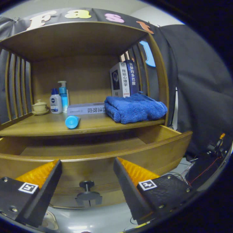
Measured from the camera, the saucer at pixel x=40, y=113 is 16.3 inches away.
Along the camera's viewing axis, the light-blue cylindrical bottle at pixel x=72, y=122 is 9.3 inches out.
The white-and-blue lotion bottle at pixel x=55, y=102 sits 17.0 inches from the camera.
